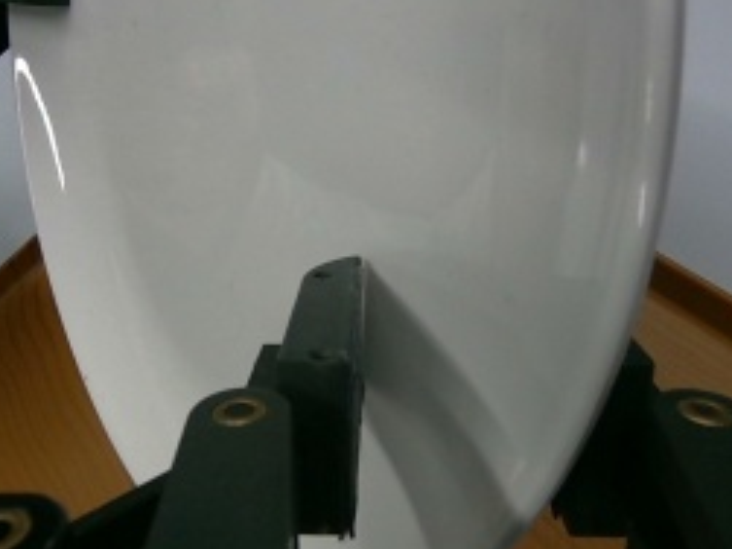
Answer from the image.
I'm checking: the point at x=363, y=62 further than 0.07 m from the camera? (yes/no)
Yes.

I'm checking: the point at x=538, y=217 further than 0.15 m from the camera? (yes/no)
No.

I'm checking: the point at x=395, y=255 further than 0.05 m from the camera? (yes/no)
Yes.

I'm checking: the point at x=339, y=483 further than 0.1 m from the camera? (yes/no)
No.

I'm checking: the point at x=173, y=290 further than 0.071 m from the camera? (yes/no)
Yes.

I'm checking: the point at x=540, y=153 further than 0.04 m from the camera? (yes/no)
Yes.

So how far away from us is the point at x=68, y=132 in this picture?
~0.192 m.

